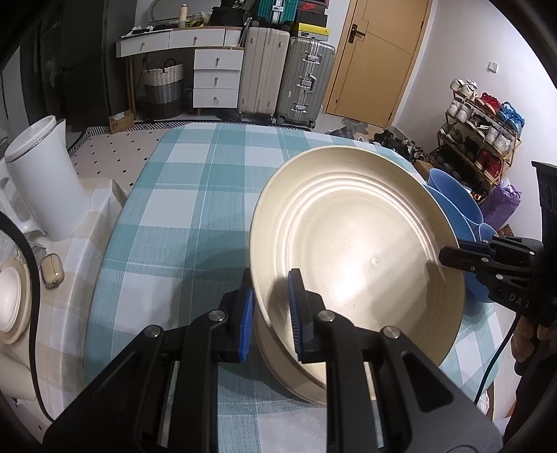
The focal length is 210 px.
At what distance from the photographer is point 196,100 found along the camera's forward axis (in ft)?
5.407

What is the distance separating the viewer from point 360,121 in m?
2.543

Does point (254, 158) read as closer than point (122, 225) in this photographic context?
No

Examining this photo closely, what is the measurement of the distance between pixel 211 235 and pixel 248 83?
5.695ft

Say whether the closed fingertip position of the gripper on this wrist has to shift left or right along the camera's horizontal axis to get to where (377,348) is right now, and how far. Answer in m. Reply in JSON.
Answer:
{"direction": "right", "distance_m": 0.041}

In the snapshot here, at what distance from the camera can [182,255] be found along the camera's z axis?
0.934ft

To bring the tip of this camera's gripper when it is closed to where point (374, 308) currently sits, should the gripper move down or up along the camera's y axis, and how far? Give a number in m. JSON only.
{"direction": "down", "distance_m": 0.045}

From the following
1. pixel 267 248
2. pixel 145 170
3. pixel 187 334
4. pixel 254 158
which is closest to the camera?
pixel 187 334

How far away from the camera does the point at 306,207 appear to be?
0.186 meters

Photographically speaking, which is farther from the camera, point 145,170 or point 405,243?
point 145,170

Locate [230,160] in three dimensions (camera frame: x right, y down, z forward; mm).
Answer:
(-94, -130, 461)

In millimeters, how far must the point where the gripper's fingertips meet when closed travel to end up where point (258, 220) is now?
37

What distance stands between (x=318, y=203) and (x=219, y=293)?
17.1 cm

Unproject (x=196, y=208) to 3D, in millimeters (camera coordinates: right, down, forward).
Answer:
(-129, -16, 349)

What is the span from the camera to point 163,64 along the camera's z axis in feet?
5.257

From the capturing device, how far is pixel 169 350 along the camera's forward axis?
0.207 feet

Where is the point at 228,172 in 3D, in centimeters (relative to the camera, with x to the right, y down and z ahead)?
(-9.0, -9.4, 42.9)

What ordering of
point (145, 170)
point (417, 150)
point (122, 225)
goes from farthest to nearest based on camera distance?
1. point (417, 150)
2. point (145, 170)
3. point (122, 225)

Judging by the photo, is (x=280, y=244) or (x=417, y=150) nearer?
(x=280, y=244)

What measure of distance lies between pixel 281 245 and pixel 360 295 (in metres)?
0.083

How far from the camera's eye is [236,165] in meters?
0.450

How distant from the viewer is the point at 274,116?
6.160ft

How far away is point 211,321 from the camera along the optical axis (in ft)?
0.248

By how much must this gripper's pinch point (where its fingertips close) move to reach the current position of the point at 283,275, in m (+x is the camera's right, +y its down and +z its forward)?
(0.008, 0.006, 0.019)

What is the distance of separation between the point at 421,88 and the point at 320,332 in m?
3.200

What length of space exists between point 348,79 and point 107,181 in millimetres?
2660

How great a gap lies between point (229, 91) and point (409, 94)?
7.996ft
